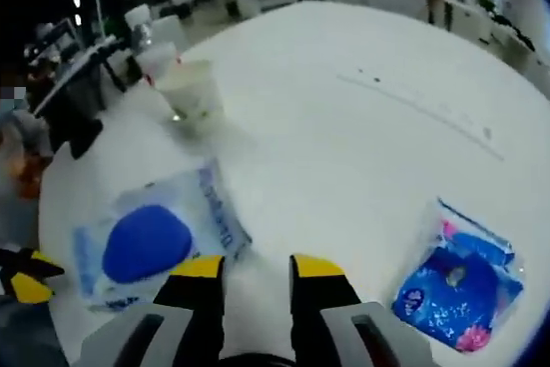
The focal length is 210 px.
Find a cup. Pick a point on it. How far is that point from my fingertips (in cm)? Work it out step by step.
Where the fingertips would meet: pixel (268, 247), depth ≈ 12.8 cm
Cup: pixel (188, 87), depth ≈ 19.6 cm
Ahead = object depth − fingertip depth = 19.6 − 12.8 = 6.8 cm
Right of the fingertips ≈ -7.4 cm
Down from the fingertips ≈ -12.9 cm
Distance = √(ahead² + right² + down²) = √(6.8² + (-7.4)² + (-12.9)²) = 16.4 cm
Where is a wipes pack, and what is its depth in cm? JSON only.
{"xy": [173, 221], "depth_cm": 17.8}
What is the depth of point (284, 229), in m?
0.164
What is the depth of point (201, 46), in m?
0.531
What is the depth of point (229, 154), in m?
0.231
